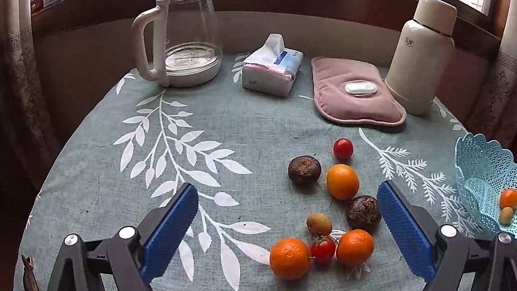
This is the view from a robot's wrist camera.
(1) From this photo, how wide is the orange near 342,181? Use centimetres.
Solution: 3.8 centimeters
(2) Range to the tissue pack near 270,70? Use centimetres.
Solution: 40.4 centimeters
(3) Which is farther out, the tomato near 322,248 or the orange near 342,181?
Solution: the orange
